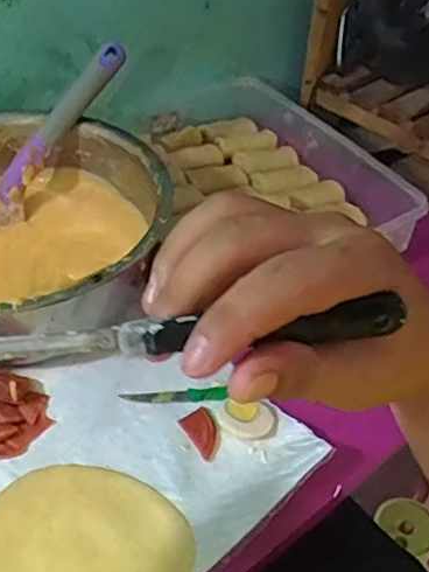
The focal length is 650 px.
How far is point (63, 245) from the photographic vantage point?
0.675 m

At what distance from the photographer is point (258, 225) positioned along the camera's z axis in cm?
24.6

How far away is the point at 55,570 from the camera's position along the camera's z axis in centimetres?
46.8

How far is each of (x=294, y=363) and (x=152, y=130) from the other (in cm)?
73.4

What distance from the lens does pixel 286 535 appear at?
510 mm

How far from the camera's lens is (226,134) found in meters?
0.893

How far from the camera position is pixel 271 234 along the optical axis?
0.804 ft

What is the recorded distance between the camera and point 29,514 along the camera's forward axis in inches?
19.72

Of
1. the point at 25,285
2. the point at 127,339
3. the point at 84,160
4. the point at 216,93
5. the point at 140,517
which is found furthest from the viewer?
the point at 216,93

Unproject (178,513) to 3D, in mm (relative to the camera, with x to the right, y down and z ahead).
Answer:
(-29, 182, 509)

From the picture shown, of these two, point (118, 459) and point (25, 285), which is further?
point (25, 285)

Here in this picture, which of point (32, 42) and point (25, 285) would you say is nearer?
point (25, 285)

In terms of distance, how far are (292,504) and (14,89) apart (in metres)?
0.544

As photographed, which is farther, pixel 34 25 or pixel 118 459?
pixel 34 25

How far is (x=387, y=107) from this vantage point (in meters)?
0.925

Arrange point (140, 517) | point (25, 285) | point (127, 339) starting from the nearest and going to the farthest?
point (127, 339), point (140, 517), point (25, 285)

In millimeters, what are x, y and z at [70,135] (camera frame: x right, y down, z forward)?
(-164, -168, 760)

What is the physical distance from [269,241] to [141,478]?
13.90 inches

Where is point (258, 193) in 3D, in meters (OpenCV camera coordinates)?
(0.053, -0.112, 0.818)

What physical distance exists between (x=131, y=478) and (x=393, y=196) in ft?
1.470

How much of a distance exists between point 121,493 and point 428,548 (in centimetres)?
59.7

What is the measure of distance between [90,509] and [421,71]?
0.784 metres

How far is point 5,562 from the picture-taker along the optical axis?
47.0cm
